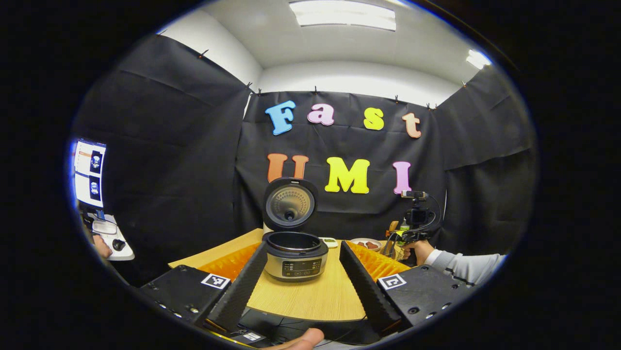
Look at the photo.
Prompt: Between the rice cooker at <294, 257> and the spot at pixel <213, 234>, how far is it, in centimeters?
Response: 89.1

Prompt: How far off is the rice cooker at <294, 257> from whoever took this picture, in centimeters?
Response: 38.0

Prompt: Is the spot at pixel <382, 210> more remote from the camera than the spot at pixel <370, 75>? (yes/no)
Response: No

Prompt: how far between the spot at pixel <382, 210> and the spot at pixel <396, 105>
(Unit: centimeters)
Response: 112.1

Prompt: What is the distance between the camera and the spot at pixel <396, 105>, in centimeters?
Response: 117.7

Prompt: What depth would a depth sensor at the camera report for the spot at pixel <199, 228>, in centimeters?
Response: 81.5

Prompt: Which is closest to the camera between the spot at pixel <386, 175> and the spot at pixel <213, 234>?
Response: spot at pixel <213, 234>

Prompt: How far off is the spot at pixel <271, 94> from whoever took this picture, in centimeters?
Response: 125.4

